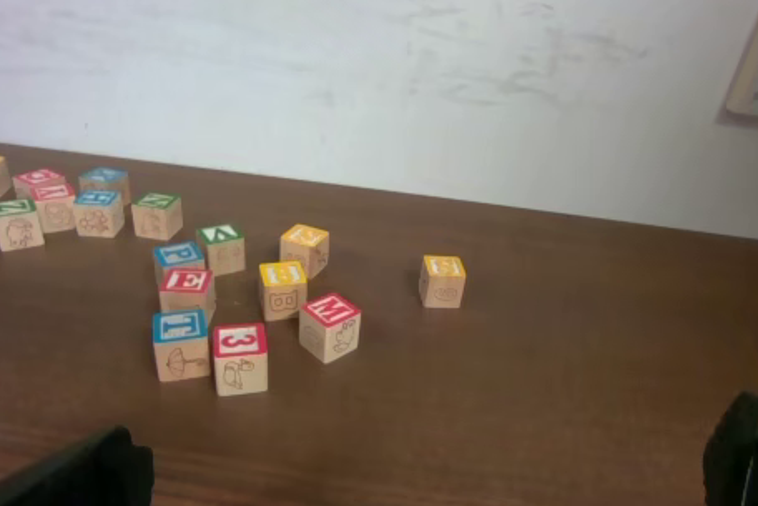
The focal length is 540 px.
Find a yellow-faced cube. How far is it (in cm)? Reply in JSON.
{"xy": [442, 280], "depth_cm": 42.1}
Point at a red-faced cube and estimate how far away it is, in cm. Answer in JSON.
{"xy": [187, 288], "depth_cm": 36.4}
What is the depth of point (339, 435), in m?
0.31
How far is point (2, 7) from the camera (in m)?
0.54
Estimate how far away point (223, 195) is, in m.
0.56
